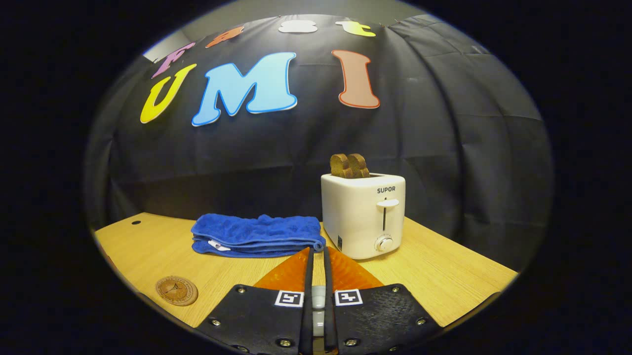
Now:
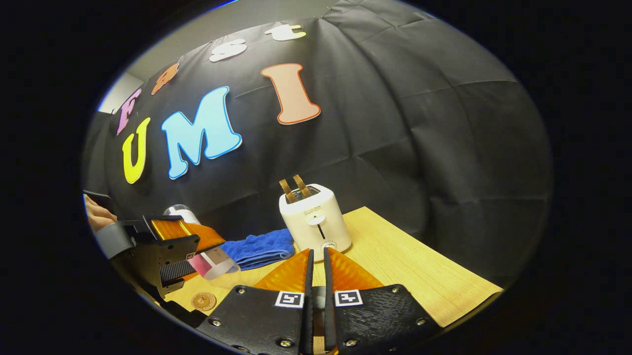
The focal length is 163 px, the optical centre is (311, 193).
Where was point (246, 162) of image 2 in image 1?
[293, 127]
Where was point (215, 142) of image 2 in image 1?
[263, 98]
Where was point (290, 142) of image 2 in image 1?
[345, 123]
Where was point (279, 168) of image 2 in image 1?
[326, 145]
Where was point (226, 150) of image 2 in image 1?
[274, 108]
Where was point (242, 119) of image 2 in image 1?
[302, 85]
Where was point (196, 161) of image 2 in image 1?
[233, 112]
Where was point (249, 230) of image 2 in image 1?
[264, 208]
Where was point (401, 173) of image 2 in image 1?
[441, 185]
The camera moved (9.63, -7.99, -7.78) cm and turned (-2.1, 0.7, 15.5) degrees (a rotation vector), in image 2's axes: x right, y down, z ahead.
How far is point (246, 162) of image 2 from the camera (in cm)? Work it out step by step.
Match in image 1: (293, 127)
Lens distortion: too large to triangulate
Depth ≈ 47.7 cm
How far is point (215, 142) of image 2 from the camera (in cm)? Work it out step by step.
Match in image 1: (263, 98)
Lens distortion: too large to triangulate
Depth ≈ 43.4 cm
